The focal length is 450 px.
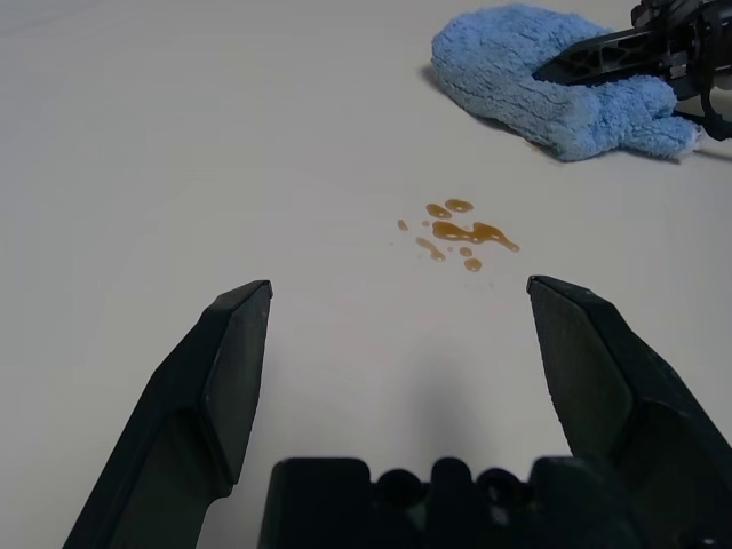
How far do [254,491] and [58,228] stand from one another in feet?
0.53

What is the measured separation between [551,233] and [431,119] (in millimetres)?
120

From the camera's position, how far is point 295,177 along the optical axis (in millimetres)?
256

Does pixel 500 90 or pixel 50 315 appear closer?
pixel 50 315

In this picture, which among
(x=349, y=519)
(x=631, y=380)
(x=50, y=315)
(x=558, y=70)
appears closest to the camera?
(x=349, y=519)

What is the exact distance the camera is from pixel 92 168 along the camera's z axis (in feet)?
0.80

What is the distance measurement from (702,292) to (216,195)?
0.26m

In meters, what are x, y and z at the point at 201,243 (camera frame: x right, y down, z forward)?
(-0.079, -0.016, 0.219)

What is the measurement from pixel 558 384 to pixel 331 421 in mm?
90

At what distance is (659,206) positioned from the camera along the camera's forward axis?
0.27m

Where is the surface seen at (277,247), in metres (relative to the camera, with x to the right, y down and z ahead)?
(-0.043, -0.014, 0.222)

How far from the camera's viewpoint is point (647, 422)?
0.265ft

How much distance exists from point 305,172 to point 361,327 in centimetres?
10.9

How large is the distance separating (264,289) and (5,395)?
12.4 cm

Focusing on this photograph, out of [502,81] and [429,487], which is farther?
[502,81]

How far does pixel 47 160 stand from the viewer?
0.25 m

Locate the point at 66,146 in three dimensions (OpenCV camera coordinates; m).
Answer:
(-0.170, -0.074, 0.254)

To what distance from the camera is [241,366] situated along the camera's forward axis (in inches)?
3.67

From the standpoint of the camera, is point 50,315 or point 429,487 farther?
point 50,315

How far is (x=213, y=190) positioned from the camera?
0.24 m

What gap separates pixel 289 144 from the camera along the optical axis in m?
0.28

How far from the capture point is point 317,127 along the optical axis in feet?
0.95

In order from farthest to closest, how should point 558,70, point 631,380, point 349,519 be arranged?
point 558,70 > point 631,380 > point 349,519
